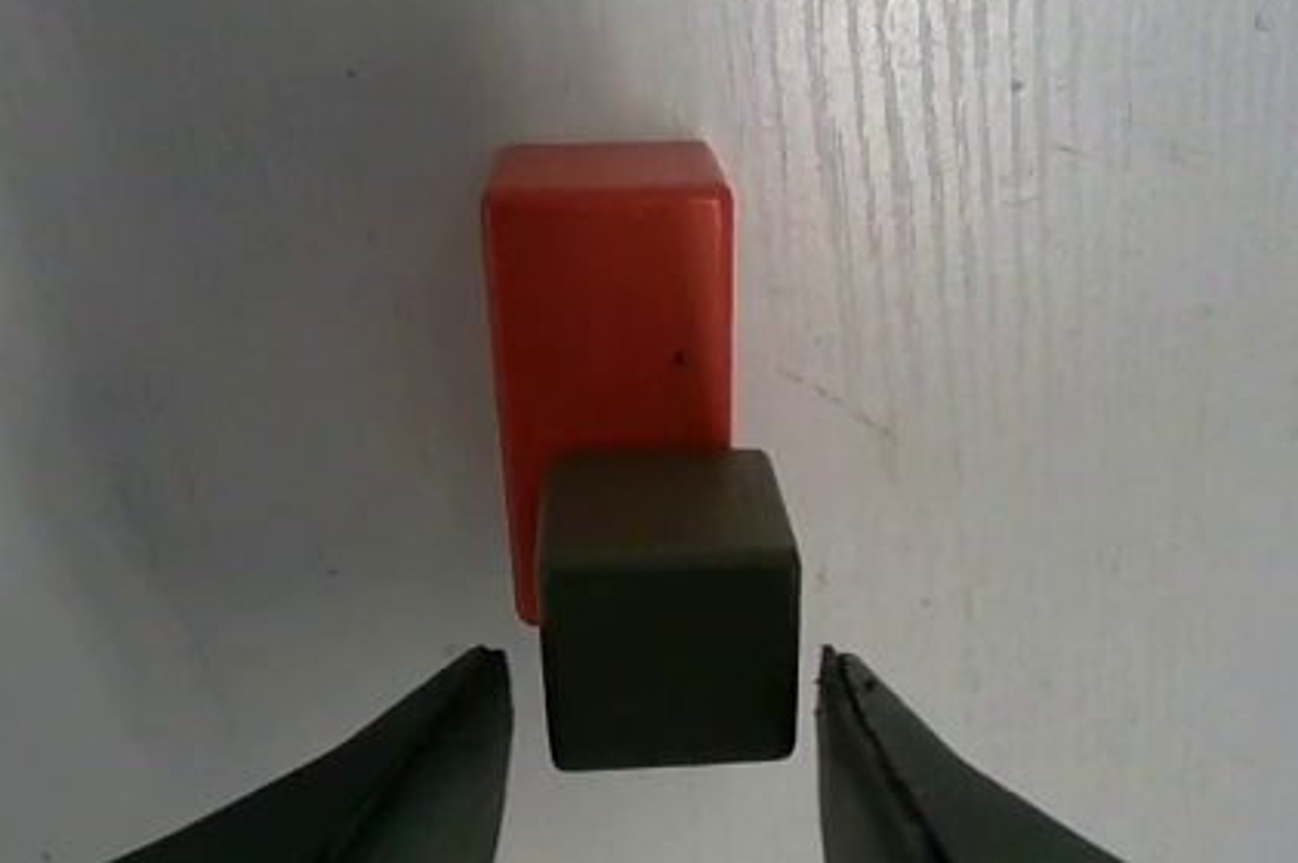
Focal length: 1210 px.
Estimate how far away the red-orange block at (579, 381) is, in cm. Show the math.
True size ≈ 2.9 cm
Edge pixels: (498, 384), (729, 378)
Size in pixels = √((729 − 498)² + (384 − 378)²) = 231 px
Distance from the camera = focal length × true size ÷ size in pixels = 1210 × 2.9 ÷ 231 = 15.2 cm
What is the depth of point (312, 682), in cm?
20.3
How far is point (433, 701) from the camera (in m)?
0.121
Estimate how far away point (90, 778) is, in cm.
20.9
